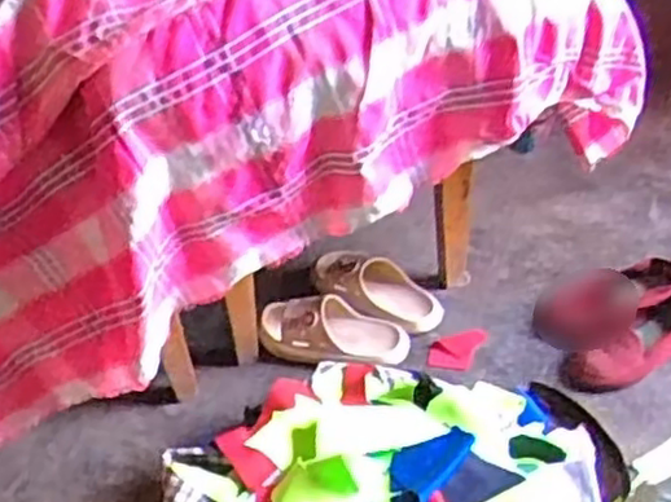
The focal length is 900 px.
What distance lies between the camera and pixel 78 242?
969mm

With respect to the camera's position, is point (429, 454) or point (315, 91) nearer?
point (315, 91)

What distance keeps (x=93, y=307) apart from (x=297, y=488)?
0.313 metres

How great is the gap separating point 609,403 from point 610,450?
0.323 feet

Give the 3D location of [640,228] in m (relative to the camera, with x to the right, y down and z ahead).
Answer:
(0.492, -0.036, 1.449)

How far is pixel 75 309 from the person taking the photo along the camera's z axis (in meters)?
1.033

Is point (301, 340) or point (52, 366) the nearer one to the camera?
point (52, 366)

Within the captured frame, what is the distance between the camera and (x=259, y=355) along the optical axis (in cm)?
129.2

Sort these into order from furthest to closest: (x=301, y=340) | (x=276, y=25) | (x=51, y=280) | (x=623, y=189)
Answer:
(x=623, y=189) → (x=301, y=340) → (x=51, y=280) → (x=276, y=25)

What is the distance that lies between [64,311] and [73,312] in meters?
0.010

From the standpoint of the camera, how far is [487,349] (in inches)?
51.15

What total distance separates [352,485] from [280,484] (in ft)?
0.320

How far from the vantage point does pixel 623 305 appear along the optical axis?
4.241ft

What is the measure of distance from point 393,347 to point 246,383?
0.711 ft

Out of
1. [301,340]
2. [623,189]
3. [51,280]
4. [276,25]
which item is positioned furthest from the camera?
[623,189]

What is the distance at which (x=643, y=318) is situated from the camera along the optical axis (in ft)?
4.180

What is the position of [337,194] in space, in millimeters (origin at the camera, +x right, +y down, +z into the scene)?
(2, -63, 1012)

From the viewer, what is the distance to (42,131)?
35.73 inches

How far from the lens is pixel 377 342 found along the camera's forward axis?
1.296 metres

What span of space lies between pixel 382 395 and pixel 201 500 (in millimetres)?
265

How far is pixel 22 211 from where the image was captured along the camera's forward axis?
37.45 inches

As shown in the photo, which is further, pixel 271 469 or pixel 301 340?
pixel 301 340

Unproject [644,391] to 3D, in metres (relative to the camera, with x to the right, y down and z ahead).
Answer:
(0.418, 0.190, 1.209)
